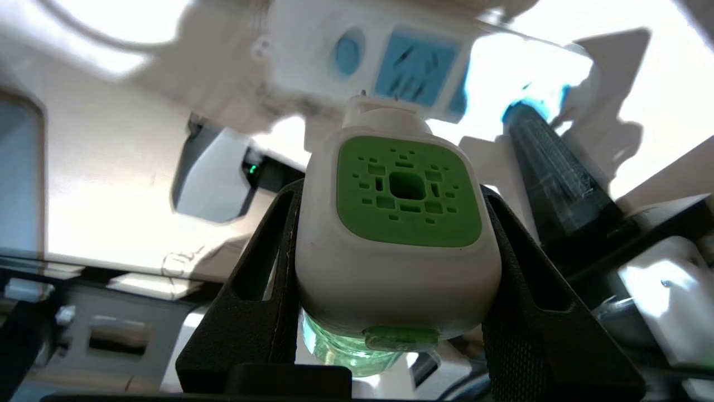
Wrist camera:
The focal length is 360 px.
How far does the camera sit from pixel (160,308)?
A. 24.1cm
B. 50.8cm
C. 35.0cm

C.

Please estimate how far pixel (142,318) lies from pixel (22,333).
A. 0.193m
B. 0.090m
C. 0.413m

B.

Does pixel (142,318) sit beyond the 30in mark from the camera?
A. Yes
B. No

B.

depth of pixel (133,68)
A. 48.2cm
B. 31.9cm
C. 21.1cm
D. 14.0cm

C.

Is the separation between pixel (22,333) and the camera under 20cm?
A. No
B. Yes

A.

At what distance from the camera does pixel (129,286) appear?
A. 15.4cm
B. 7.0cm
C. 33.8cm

C.

